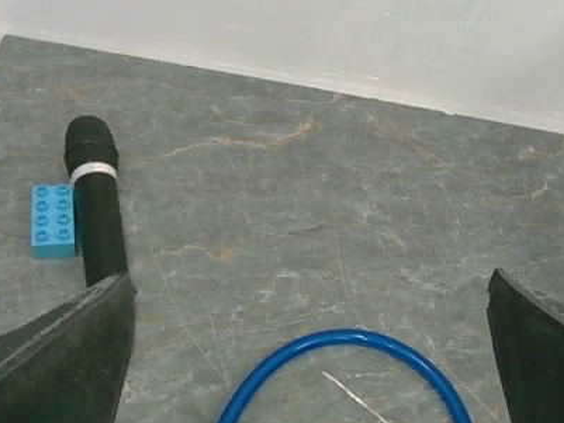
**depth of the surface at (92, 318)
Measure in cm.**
Roughly 12.2 cm.

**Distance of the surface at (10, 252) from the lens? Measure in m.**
Looks like 0.495 m.

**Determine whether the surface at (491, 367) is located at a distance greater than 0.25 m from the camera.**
yes

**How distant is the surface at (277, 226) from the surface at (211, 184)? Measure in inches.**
Roughly 3.0 in in a straight line.

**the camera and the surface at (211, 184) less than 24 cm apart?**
no

